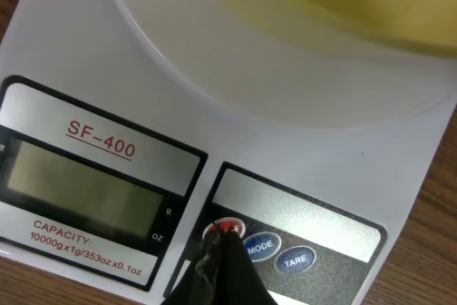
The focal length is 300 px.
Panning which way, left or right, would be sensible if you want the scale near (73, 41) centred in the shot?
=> Left
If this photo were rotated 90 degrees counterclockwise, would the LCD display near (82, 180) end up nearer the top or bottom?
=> Bottom
